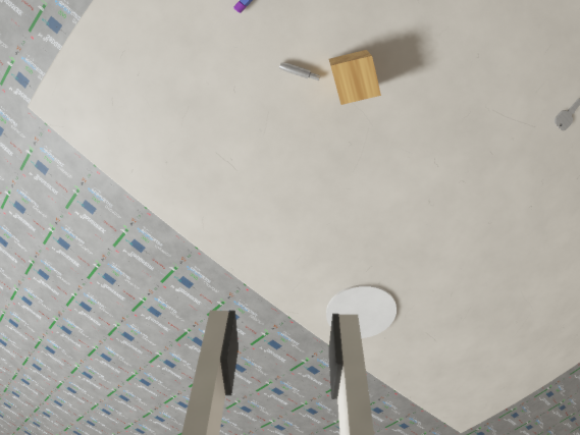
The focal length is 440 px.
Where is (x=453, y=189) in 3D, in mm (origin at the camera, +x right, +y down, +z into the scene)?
(179, -30, 459)

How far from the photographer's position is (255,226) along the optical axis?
1.616 feet

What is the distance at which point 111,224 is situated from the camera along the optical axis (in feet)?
4.61

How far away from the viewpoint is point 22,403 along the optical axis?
6.803ft

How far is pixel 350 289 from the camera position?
52.8 centimetres

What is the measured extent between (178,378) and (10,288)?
0.84 meters

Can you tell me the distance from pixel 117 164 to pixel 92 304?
1350mm

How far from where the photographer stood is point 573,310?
546mm

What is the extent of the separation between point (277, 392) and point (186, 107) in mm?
1646

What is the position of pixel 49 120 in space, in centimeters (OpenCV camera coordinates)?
(-27.1, -10.9, 43.3)

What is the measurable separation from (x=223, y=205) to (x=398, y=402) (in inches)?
67.01

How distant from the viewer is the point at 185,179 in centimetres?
46.6

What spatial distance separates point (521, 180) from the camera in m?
0.45

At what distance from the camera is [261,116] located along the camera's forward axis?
16.82 inches
